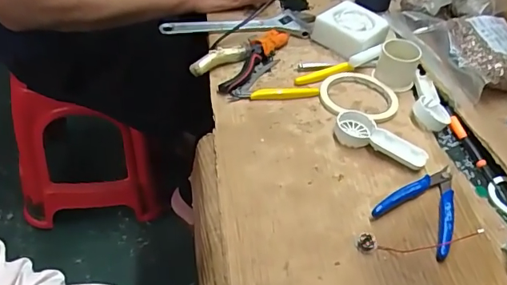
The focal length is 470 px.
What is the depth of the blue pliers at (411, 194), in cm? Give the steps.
Opposite edges: (442, 168), (442, 261)
True span across the view ≈ 10.0 cm
Span in the image = 261 - 168 = 93 px
Depth = focal length · true span / span in the image = 470 · 10.0 / 93 = 50.5 cm
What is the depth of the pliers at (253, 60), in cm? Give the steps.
Opposite edges: (277, 30), (231, 95)
True span across the view ≈ 11.1 cm
Span in the image = √((277 - 231)² + (95 - 30)²) = 80 px
Depth = focal length · true span / span in the image = 470 · 11.1 / 80 = 65.2 cm
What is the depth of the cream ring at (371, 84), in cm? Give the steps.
Opposite edges: (319, 89), (399, 103)
True span across the view ≈ 10.6 cm
Span in the image = √((399 - 319)² + (103 - 89)²) = 81 px
Depth = focal length · true span / span in the image = 470 · 10.6 / 81 = 61.5 cm
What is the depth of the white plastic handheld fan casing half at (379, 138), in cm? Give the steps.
Opposite edges: (335, 122), (428, 155)
True span across the view ≈ 11.7 cm
Span in the image = √((428 - 335)² + (155 - 122)²) = 99 px
Depth = focal length · true span / span in the image = 470 · 11.7 / 99 = 55.5 cm
